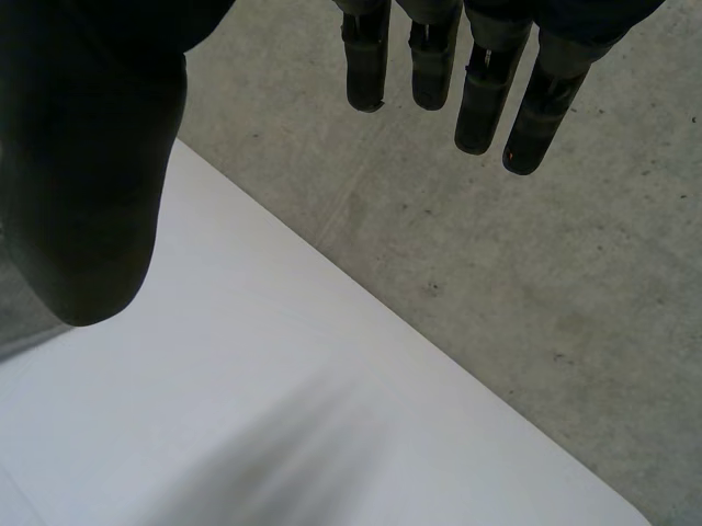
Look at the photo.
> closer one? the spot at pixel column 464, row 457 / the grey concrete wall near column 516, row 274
the spot at pixel column 464, row 457
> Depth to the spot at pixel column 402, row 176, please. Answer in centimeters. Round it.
It's about 68cm away.
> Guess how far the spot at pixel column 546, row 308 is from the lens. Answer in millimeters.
Maybe 614mm.
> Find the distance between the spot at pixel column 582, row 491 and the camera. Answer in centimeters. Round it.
56cm or so.
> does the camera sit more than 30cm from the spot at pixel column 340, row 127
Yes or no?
Yes.
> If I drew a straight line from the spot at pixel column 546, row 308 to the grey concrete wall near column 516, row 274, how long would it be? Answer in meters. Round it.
About 0.06m apart.
